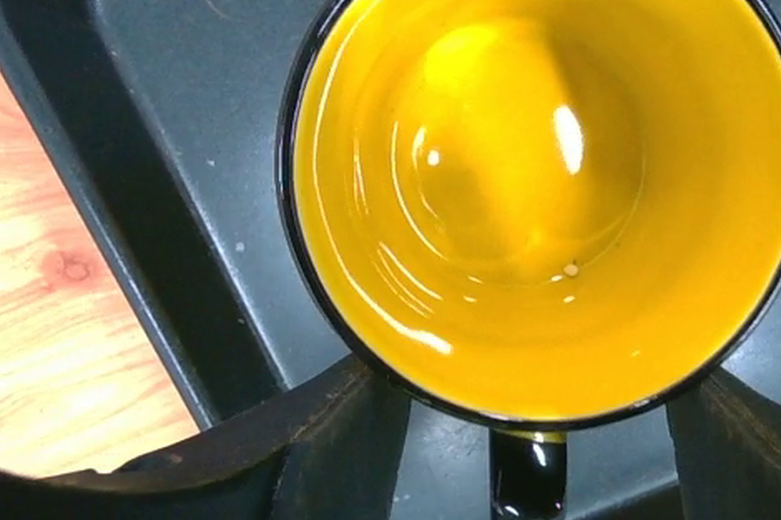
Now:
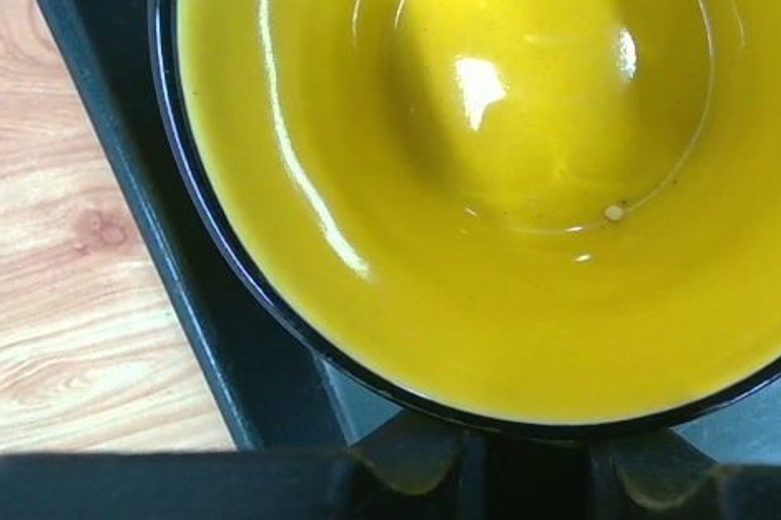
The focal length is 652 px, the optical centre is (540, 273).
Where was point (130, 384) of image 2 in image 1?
[102, 404]
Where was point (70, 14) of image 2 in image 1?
[31, 83]
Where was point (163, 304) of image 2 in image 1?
[127, 329]
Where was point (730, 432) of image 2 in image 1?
hidden
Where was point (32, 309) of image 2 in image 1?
[5, 346]
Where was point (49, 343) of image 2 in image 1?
[22, 375]
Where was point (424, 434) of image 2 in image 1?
on the gripper
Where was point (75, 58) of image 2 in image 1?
[38, 120]
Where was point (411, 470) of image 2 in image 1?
on the gripper
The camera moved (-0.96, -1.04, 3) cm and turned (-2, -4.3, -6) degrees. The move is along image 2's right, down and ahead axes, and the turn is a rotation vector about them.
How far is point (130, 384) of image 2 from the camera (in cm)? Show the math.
In image 1: (102, 404)
Lens distortion: small
With the camera's turn undone = (102, 404) rotated by (2, 4.3, 6) degrees = (162, 334)
Parallax in y = 334 - 384 = -50 px
Pixels from centre = 334 - 273 = 61 px
Depth = (focal length × move down - pixels from centre × move ahead) / parallax = (652 × (-1.04) - 61 × 3) / (-50) = (-678.08 - 183) / (-50) = -861.08 / (-50) = 17.2 cm
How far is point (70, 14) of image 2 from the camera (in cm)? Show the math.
In image 1: (31, 83)
Lens distortion: too large to triangulate
Depth by eye ≈ 12.4 cm
